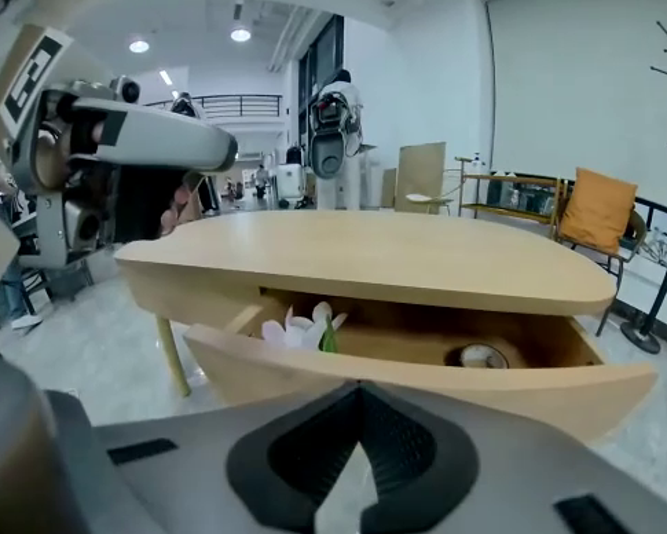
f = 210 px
* **the spot at (494,182) depth from viewpoint:** 5.1 feet
* **the spot at (515,281) depth from viewpoint:** 0.5 feet
* **deeper of the spot at (336,138) and the spot at (391,168):** the spot at (391,168)
* **distance from camera to the spot at (402,157):** 6.9 feet
